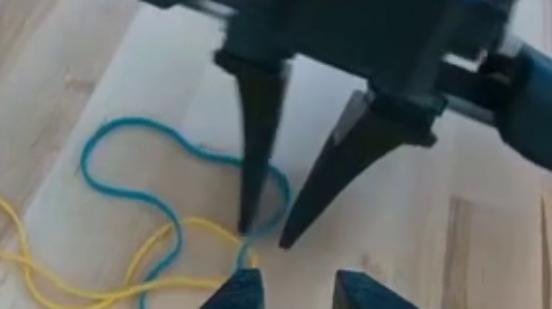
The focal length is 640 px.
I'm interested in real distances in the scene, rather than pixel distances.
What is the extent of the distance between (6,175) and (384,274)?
0.547 feet

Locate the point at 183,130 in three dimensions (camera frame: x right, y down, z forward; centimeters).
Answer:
(-4.4, -1.1, 29.9)

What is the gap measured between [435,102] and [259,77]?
67 millimetres

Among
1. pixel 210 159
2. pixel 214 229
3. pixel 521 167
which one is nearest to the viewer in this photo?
pixel 214 229

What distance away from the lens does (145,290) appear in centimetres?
24.6

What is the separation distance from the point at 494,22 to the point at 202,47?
18.6cm

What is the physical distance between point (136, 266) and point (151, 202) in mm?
32

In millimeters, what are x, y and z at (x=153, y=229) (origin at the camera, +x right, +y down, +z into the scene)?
(-51, 32, 264)

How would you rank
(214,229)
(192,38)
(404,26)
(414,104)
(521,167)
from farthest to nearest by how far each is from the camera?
(192,38), (521,167), (214,229), (414,104), (404,26)

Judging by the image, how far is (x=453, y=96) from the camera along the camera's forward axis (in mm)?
240

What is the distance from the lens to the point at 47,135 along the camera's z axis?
0.937 ft

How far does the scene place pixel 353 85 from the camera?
0.336m

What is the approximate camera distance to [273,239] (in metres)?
0.270

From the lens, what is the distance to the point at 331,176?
25.4cm

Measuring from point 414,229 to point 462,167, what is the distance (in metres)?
0.048

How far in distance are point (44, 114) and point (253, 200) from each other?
0.109 m

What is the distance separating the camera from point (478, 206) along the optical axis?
0.299 m

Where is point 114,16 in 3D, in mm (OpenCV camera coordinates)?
(-86, -73, 340)

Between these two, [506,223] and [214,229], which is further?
[506,223]

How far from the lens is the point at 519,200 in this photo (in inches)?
12.03

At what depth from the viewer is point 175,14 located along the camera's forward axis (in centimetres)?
34.9

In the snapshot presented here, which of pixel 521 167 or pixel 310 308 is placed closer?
pixel 310 308

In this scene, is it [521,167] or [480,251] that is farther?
[521,167]
